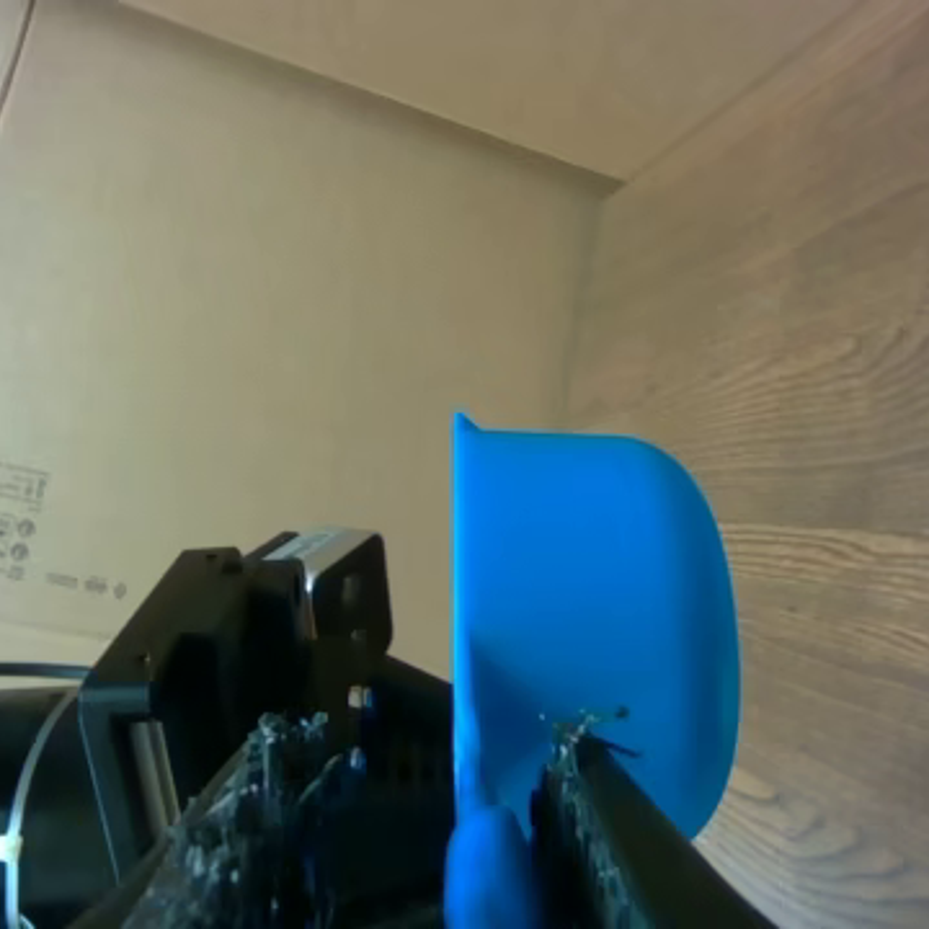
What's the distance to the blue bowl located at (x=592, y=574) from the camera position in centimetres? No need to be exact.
13 centimetres
